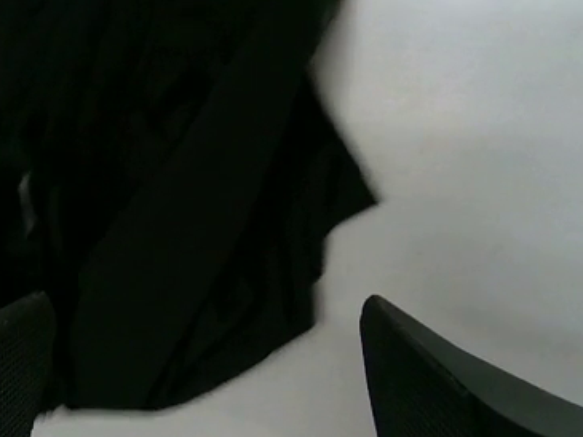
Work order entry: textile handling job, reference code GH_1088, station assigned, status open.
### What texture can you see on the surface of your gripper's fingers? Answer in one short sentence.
The fingers have a fine ribbed texture.

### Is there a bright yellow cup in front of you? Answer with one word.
No

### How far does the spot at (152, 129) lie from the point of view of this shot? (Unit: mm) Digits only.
328

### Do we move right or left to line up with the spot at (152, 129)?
left

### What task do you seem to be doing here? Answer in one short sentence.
You seem to be handling a piece of cloth, perhaps to pick it up or fold it.

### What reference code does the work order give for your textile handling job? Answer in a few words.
Reference code GH_1088

